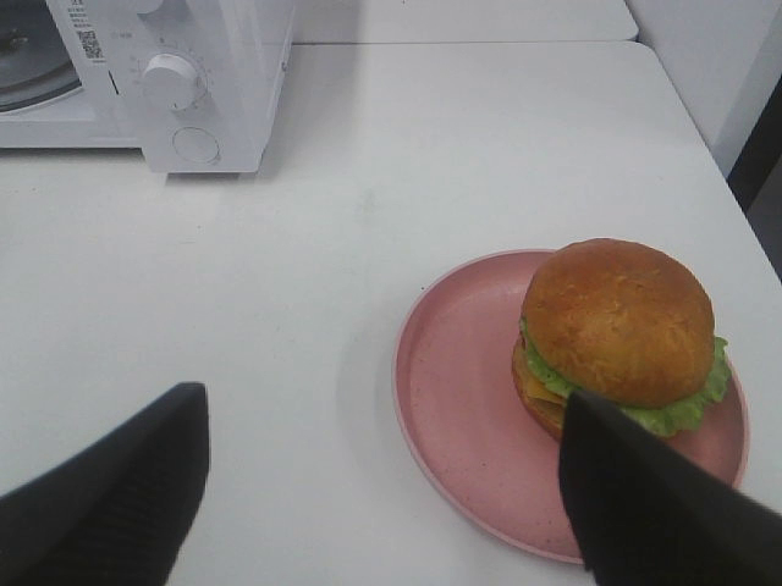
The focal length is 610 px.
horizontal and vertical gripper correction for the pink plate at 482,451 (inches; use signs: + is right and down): [2, 6]
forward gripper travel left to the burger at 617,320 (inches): 7
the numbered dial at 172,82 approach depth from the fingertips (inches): 14
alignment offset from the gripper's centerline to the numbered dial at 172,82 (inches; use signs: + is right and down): [-6, -2]
